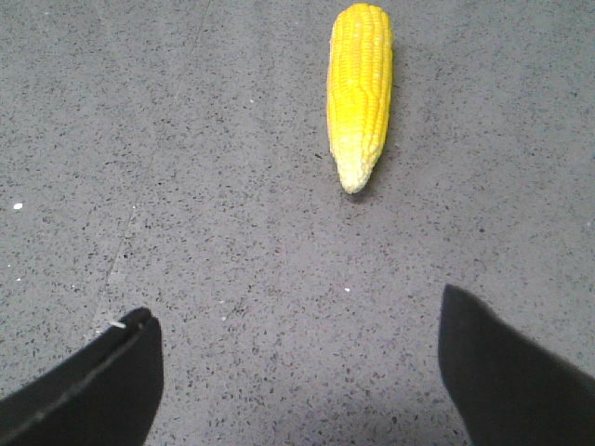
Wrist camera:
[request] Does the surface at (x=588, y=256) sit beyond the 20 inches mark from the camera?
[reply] No
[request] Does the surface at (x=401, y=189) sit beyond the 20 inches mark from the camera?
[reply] No
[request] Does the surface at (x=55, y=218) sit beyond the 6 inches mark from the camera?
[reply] Yes
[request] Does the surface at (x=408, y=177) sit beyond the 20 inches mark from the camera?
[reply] No
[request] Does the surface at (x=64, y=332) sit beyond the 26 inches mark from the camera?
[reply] No
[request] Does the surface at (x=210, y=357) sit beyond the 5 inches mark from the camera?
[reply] Yes
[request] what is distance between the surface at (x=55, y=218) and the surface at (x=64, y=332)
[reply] 3 inches
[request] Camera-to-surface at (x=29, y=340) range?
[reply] 10 inches
